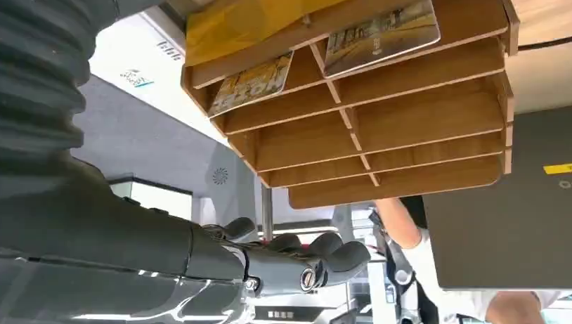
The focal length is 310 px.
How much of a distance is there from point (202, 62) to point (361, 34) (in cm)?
11.8

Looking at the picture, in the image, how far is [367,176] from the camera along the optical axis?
0.975 feet

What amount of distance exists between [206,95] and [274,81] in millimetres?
86

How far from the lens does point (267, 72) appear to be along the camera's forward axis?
18.8 cm

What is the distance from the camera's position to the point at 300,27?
0.187 m

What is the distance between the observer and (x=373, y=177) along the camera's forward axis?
0.904ft

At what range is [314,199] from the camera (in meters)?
0.319

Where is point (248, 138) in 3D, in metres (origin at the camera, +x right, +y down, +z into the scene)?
(-0.036, -0.023, 0.293)

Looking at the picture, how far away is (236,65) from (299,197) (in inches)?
6.50

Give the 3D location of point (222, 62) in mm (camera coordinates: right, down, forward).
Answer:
(-45, -70, 214)

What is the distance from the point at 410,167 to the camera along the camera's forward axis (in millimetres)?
281

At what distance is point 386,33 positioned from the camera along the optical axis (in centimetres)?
15.4

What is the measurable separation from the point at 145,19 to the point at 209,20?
45 millimetres

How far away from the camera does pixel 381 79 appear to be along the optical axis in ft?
0.683

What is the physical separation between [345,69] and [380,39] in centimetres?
2.4

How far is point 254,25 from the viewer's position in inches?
8.09

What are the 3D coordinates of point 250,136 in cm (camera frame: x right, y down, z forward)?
(-3.4, -2.5, 29.7)
